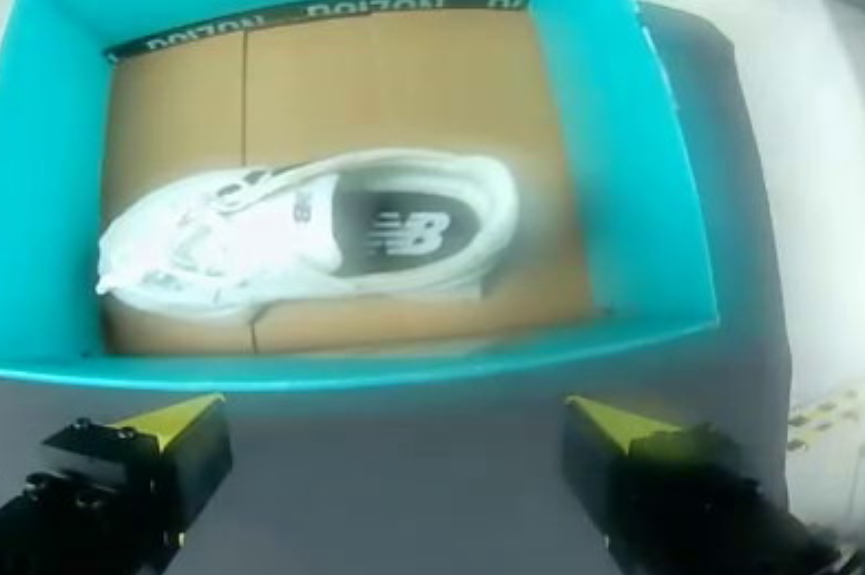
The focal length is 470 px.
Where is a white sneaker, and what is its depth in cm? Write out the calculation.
Pixel: (217, 246)
Endpoints: (298, 166), (314, 298)
Apparent size = √((314 - 298)² + (298 - 166)²) = 133 px
Physical size ≈ 7.1 cm
Distance = focal length × physical size / apparent size = 470 × 7.1 / 133 = 25.1 cm
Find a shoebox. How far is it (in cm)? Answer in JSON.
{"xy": [452, 14], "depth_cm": 36.5}
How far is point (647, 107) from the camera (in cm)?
22.2
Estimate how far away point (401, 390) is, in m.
0.327
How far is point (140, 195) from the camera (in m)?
0.345
